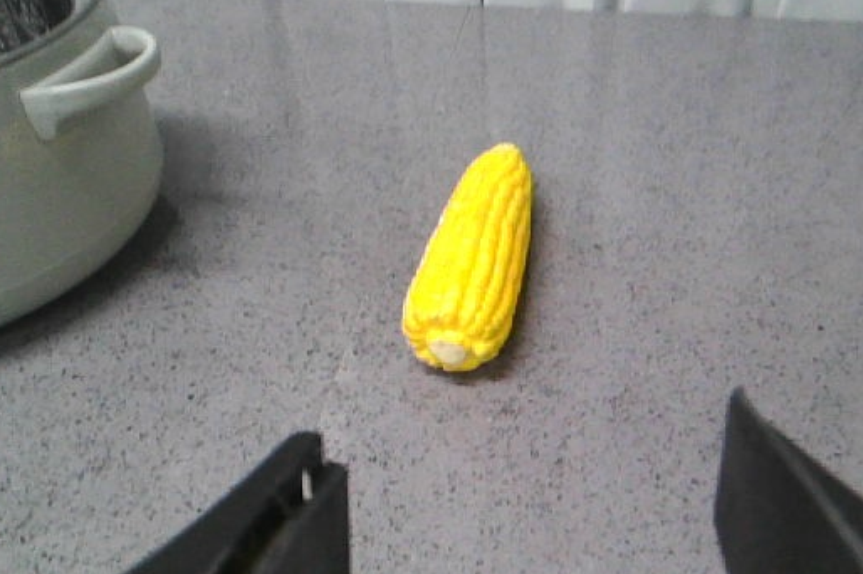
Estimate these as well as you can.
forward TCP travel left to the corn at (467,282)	0.256 m
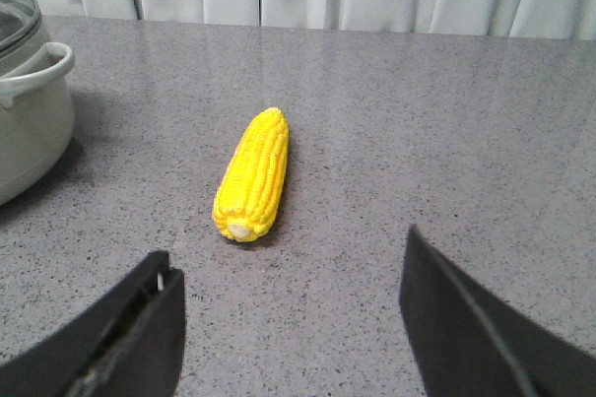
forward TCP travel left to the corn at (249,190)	0.249 m
